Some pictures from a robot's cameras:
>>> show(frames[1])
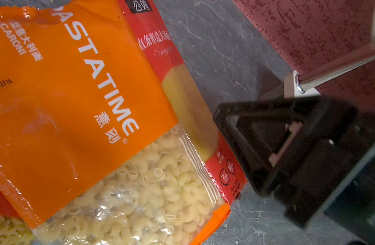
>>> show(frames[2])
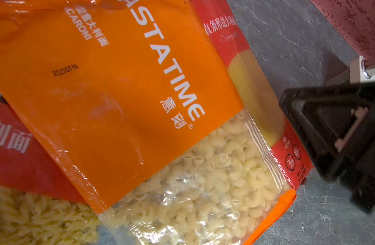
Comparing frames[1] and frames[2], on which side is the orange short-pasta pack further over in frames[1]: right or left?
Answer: left
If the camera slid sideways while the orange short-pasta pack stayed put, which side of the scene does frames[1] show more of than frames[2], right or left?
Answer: right
